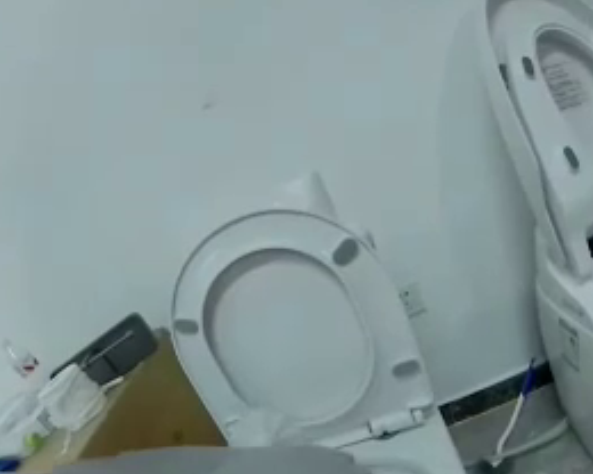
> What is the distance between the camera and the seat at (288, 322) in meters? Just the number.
0.505
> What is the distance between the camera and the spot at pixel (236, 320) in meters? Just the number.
0.509
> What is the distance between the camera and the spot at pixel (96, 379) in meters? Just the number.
0.629
